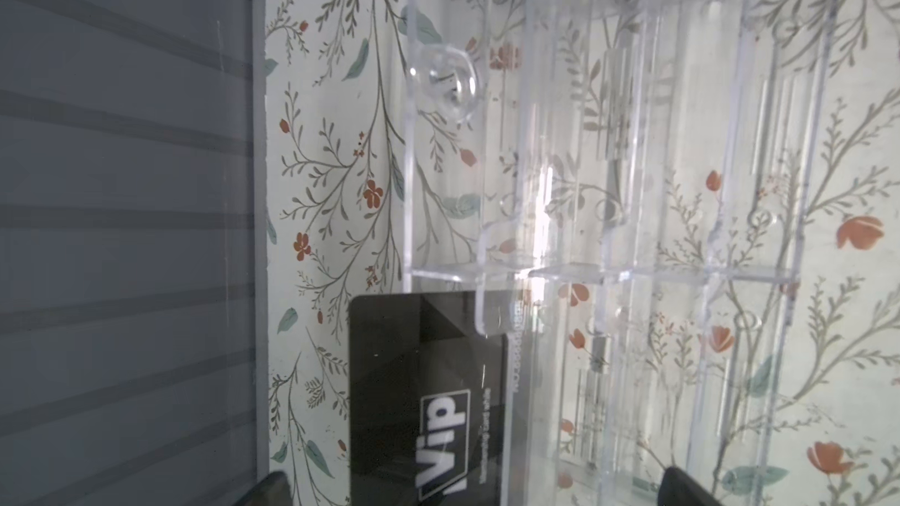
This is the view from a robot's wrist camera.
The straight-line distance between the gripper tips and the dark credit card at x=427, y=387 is 0.03 meters.
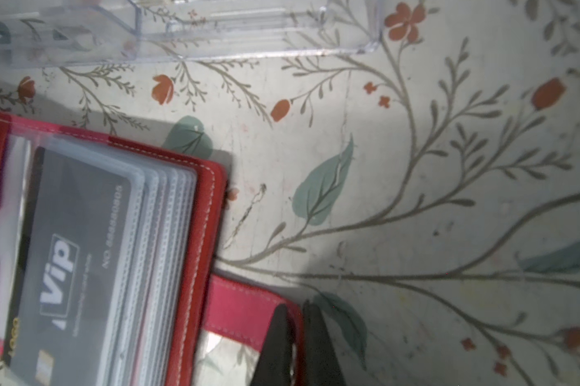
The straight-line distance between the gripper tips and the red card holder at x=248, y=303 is 0.02 meters.
